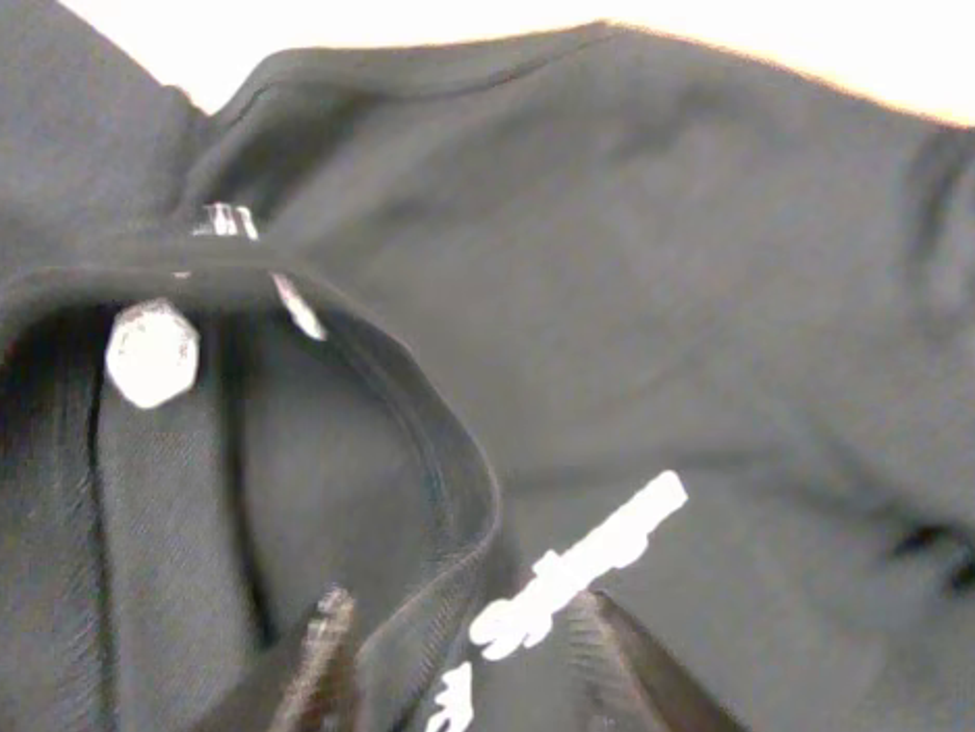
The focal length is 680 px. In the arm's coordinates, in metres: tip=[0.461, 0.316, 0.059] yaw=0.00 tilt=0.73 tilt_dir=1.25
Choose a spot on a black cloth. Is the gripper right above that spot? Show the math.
Black cloth: at (655, 260)
Spot straight below the gripper: (406, 592)
Gap right in the picture ≈ 0.069 m
Gap up in the picture ≈ 0.089 m
Picture right, in the arm's axes = (cos(yaw), sin(yaw)) = (cos(0.00), sin(0.00)) = (1.000, 0.000)
Picture up, in the arm's axes = (-sin(yaw), cos(yaw)) = (0.000, 1.000)
Move = gap right × picture right + gap up × picture up = 0.069 × (1.000, 0.000) + 0.089 × (0.000, 1.000) = (0.069, 0.089) m
Goal = tip + move = (0.461, 0.316) + (0.069, 0.089) = (0.530, 0.405) m
Length of the move = √(0.069² + 0.089²) = 0.113 m
Lined up (within 0.02 m)? 0.113 ≥ 0.02, so no
